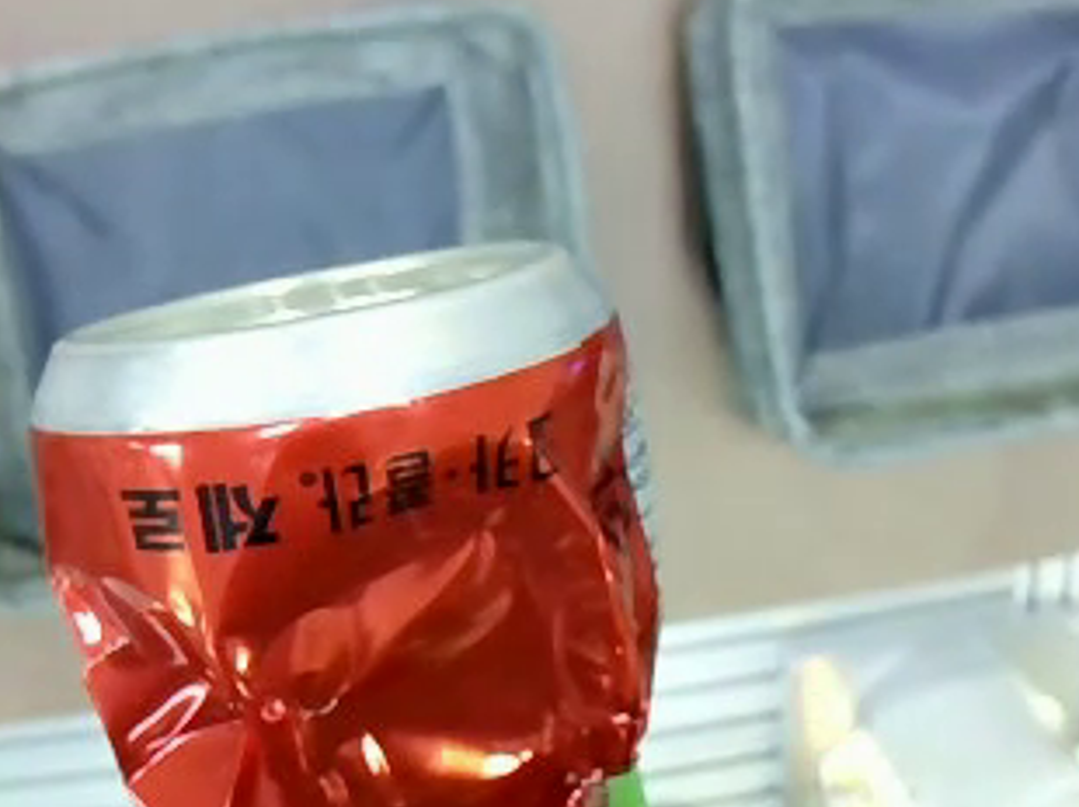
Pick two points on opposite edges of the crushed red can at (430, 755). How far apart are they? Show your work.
True span ≈ 4.3 cm
Edge pixels: (132, 795), (642, 727)
Span in the image = √((642 - 132)² + (795 - 727)²) = 515 px
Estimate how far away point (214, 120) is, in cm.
53.8
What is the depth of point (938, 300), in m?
0.599
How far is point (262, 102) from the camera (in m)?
0.537
